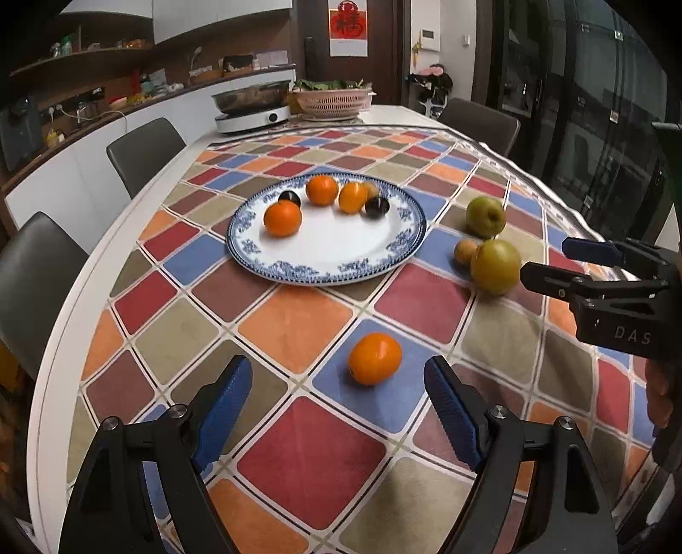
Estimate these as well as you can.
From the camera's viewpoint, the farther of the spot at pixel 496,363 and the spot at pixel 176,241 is the spot at pixel 176,241.
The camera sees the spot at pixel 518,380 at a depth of 155 millimeters.
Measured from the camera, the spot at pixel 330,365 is 175 millimeters away.
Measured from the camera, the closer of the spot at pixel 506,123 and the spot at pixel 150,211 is the spot at pixel 150,211.
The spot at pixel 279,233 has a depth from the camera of 258 millimeters.
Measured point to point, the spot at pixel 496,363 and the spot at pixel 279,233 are 231 millimeters apart.
